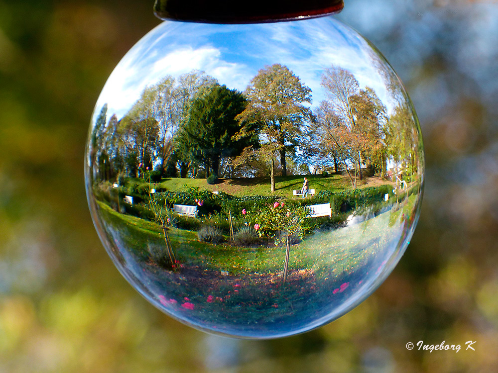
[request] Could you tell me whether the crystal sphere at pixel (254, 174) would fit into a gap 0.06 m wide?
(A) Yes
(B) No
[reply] B
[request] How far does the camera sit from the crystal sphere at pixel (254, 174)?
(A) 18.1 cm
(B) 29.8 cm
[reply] A
